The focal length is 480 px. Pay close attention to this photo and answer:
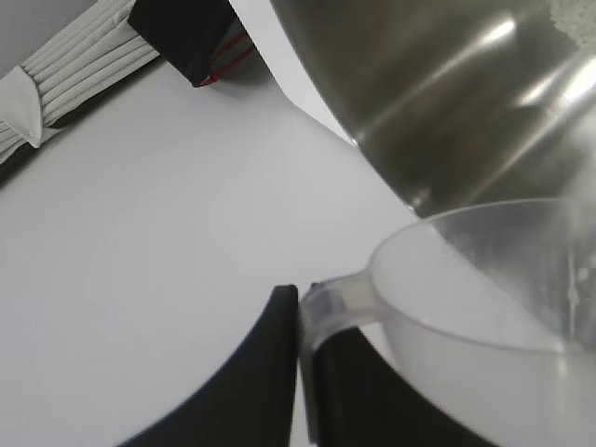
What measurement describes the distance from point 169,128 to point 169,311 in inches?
9.56

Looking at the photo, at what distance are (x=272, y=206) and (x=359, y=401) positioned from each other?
447 mm

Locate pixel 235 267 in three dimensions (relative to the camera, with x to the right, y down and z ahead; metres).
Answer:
(-0.070, 0.057, 0.491)

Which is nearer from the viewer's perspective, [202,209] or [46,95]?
[202,209]

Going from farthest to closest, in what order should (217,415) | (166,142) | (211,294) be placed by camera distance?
1. (166,142)
2. (211,294)
3. (217,415)

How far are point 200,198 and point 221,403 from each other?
487 mm

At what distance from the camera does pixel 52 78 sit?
66.9cm

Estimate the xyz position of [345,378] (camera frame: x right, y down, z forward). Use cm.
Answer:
(0.7, 2.8, 8.0)

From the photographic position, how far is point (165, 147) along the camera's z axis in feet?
1.962

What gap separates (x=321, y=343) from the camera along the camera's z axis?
0.094 metres

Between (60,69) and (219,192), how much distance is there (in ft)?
1.046

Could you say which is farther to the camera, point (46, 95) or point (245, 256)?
point (46, 95)

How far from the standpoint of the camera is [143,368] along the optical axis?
46.5 centimetres

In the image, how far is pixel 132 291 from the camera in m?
0.512

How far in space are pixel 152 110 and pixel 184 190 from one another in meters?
0.147

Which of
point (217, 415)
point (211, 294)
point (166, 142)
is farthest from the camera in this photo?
point (166, 142)

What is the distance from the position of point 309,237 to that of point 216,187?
0.131 metres

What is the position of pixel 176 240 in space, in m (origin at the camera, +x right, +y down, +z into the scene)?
(-0.139, 0.032, 0.527)

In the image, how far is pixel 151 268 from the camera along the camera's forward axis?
20.44 inches

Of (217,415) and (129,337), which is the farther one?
(129,337)

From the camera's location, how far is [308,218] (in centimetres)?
49.9

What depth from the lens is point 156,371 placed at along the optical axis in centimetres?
45.9

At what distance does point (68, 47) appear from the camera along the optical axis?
2.182 ft
